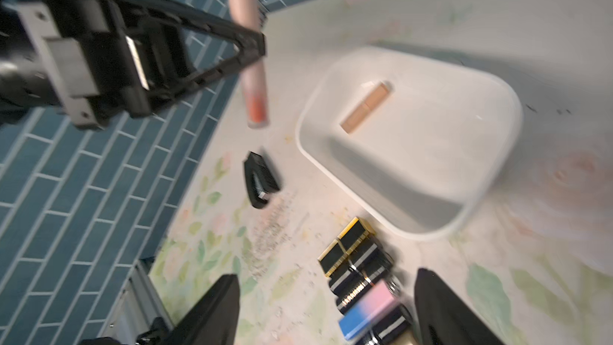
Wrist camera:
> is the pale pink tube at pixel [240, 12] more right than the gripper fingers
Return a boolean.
false
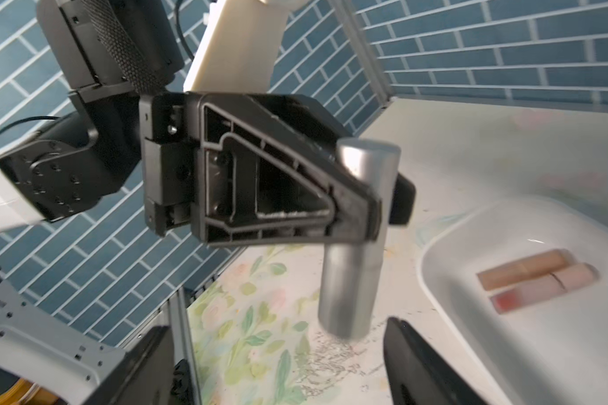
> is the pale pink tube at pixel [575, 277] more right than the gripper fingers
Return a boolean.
true
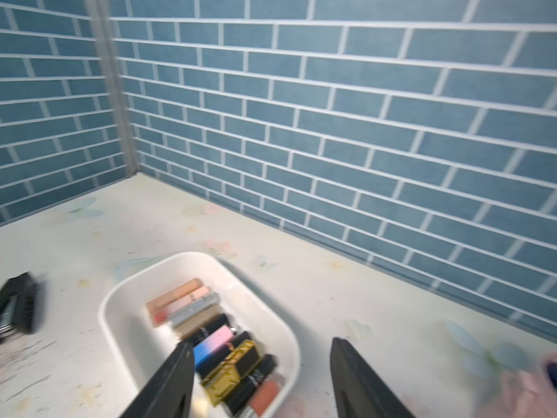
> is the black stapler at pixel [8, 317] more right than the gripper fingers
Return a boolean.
false
